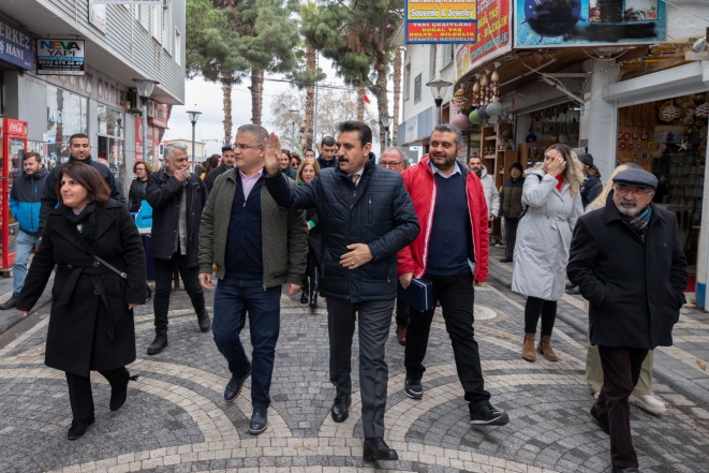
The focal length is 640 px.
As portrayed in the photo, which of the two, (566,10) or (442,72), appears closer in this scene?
(566,10)

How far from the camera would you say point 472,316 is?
14.1 feet

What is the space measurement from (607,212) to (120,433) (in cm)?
324

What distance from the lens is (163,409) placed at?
439cm

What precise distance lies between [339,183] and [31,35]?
1039cm

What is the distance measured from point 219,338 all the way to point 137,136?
1886 centimetres

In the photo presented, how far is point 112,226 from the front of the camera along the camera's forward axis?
4.05m

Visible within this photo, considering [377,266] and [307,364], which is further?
[307,364]

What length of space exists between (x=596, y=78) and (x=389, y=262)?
8.26 m

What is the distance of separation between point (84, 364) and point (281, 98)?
54.1m

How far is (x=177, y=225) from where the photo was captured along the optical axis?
5.89 metres

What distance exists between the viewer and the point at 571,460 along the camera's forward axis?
149 inches

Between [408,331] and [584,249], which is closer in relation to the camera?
[584,249]

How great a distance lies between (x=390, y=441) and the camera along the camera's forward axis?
3937 millimetres

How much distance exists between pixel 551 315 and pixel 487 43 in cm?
672

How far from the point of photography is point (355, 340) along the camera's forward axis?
6.19m

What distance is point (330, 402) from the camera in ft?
14.9

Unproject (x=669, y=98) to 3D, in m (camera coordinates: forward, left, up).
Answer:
(9.35, -4.60, 2.02)

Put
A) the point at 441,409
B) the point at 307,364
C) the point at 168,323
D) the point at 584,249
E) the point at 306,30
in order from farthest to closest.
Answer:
the point at 306,30 → the point at 168,323 → the point at 307,364 → the point at 441,409 → the point at 584,249

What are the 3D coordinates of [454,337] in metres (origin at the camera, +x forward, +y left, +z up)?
(4.28, -0.67, -0.67)

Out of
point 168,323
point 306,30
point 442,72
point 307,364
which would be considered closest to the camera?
point 307,364

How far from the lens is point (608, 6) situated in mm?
9351

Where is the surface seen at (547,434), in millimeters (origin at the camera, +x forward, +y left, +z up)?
(4127, -1245, -1280)
